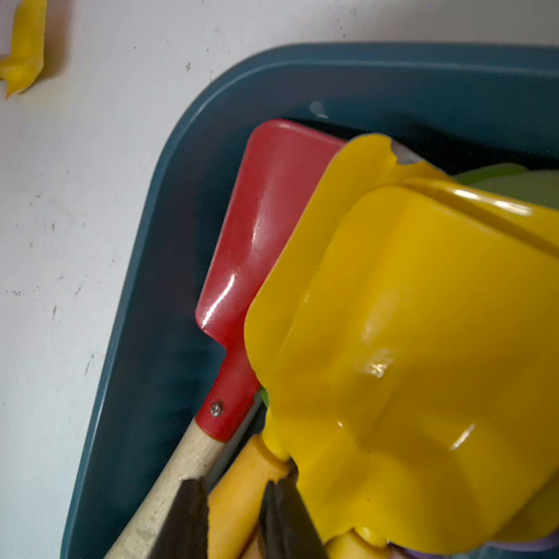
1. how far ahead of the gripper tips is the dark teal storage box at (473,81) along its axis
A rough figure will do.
0.04 m
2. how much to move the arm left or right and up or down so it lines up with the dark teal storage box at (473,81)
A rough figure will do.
0.05 m right, then 0.09 m up
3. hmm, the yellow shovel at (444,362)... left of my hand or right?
right
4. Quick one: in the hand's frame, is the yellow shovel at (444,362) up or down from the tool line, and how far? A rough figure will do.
0.03 m up
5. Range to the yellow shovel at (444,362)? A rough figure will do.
0.09 m
